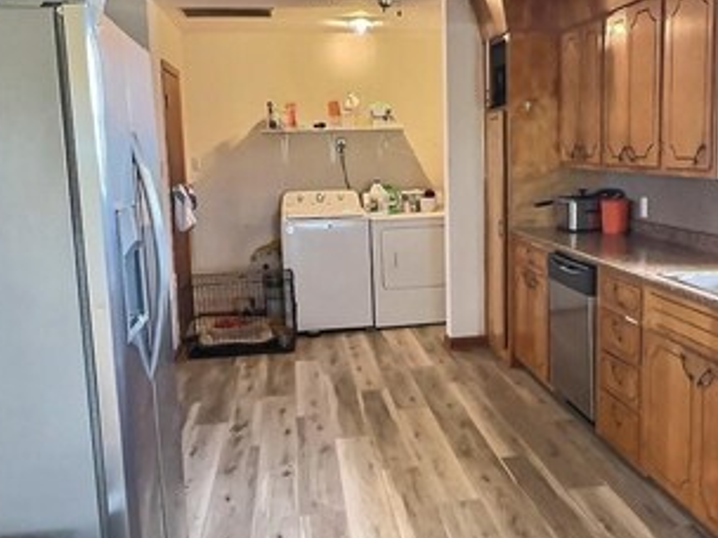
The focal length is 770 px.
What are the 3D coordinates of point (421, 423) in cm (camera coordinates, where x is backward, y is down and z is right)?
(-387, 77, 33)

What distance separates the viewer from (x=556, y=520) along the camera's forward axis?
111 inches

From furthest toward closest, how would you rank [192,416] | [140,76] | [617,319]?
[192,416]
[617,319]
[140,76]

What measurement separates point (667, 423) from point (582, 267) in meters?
0.94

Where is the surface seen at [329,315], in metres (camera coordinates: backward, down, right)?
(-5.69, 0.33, -0.19)

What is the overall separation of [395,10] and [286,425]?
10.0 ft

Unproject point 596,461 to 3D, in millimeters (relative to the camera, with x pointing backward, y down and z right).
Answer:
(-3293, 843, 1047)

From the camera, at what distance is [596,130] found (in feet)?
12.9

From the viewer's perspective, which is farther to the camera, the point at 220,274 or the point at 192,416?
the point at 220,274

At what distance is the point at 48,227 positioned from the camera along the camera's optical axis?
5.74 ft

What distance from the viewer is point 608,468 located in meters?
3.22

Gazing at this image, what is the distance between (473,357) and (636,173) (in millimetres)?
1746

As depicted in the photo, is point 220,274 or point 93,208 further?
point 220,274

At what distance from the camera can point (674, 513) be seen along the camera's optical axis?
9.13 feet

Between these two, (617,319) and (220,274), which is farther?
(220,274)

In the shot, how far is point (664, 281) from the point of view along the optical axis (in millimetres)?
2691

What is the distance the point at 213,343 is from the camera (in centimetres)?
541

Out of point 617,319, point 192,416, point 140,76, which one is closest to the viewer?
point 140,76

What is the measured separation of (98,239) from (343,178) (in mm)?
4902

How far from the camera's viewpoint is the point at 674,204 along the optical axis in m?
3.70

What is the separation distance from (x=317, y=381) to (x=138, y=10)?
255 centimetres

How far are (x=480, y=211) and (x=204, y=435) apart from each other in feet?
7.34

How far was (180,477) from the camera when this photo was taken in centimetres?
271
